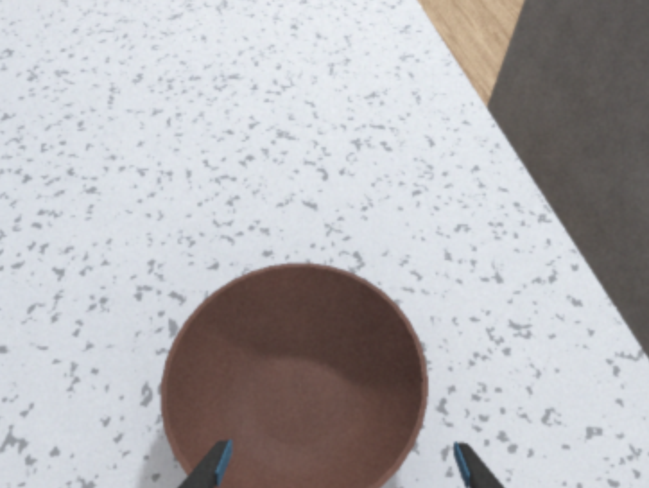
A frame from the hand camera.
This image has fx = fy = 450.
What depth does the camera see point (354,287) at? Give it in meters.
0.267

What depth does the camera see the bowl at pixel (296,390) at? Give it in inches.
10.4

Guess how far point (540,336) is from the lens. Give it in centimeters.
29.1

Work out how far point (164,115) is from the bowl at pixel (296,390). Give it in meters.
0.289

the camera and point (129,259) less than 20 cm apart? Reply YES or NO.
NO

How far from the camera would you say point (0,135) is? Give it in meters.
0.405

